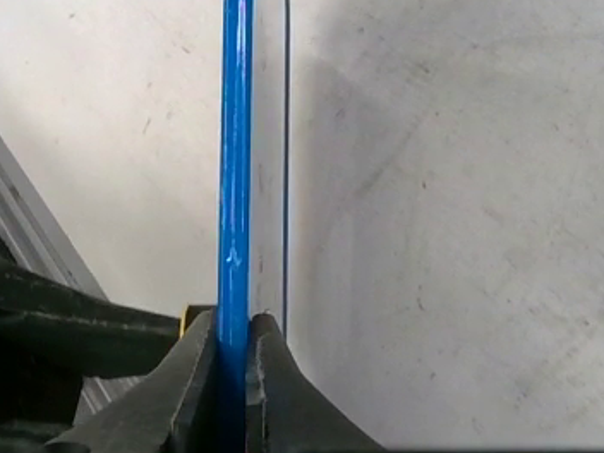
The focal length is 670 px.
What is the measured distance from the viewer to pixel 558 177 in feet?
0.944

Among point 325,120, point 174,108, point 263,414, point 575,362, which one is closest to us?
point 263,414

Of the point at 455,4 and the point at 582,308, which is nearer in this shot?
the point at 582,308

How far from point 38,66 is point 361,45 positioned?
341 mm

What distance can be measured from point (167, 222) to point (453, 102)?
0.682 feet

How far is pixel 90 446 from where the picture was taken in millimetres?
75

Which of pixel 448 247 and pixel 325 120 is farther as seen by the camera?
pixel 325 120

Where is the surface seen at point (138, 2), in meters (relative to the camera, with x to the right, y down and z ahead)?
(-0.121, -0.165, 0.495)

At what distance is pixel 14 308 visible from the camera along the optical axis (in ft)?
0.636

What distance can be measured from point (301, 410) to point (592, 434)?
8.53 inches

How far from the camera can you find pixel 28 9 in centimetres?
60.0

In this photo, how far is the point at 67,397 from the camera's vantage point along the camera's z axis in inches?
9.27

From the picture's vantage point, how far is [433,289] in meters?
0.317

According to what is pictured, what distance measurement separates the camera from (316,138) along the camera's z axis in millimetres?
373

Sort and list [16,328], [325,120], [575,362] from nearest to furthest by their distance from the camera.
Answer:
[16,328] → [575,362] → [325,120]

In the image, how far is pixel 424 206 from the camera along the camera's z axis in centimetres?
32.5

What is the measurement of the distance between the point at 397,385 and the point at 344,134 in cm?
13.3

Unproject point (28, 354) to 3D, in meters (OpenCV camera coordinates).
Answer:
(-0.094, 0.044, 0.224)

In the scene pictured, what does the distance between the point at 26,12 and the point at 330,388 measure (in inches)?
18.16

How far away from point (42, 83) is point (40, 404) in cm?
41.2

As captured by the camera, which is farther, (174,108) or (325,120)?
(174,108)

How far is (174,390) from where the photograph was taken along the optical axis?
0.097m

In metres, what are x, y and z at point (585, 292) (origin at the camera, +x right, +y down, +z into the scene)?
(0.114, 0.027, 0.275)
